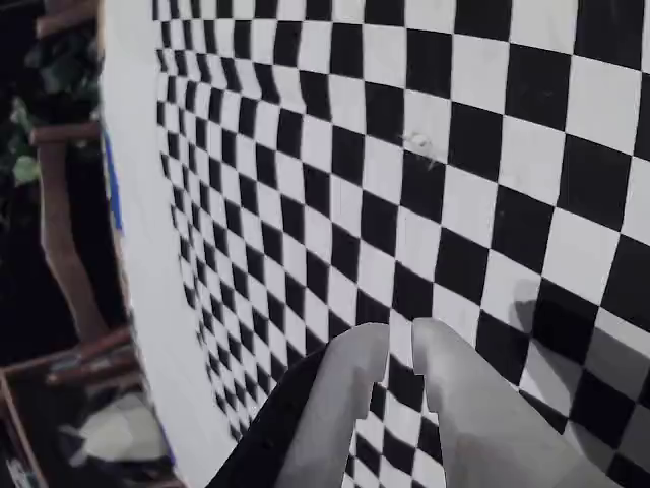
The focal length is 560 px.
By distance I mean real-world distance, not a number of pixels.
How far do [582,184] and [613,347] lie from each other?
44 millimetres

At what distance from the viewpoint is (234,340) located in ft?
1.20

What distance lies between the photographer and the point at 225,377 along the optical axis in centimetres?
40.1

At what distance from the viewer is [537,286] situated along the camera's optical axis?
0.15 metres

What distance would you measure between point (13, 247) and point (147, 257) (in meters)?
0.60

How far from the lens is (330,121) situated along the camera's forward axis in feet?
0.70

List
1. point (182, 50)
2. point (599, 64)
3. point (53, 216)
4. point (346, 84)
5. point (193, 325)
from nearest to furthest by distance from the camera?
point (599, 64) → point (346, 84) → point (182, 50) → point (193, 325) → point (53, 216)

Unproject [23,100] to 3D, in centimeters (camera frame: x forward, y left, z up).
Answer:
(84.5, 66.1, 27.1)

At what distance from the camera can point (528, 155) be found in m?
0.14

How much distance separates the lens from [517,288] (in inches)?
6.19

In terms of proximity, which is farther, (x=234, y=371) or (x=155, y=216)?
(x=155, y=216)

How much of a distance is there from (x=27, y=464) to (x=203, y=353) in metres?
1.26

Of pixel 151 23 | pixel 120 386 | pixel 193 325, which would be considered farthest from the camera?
pixel 120 386

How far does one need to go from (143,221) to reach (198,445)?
25.9cm

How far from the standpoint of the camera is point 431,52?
16.1 centimetres

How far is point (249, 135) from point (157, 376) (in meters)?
0.47

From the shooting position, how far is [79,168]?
85.5cm

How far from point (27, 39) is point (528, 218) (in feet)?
3.50

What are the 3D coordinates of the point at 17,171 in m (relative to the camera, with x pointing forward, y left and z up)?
(0.846, 0.657, 0.130)

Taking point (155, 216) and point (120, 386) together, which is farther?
point (120, 386)

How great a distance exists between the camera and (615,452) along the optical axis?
5.36 inches

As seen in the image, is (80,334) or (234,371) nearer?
(234,371)

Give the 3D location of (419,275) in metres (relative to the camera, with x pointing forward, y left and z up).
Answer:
(0.191, -0.019, -0.012)
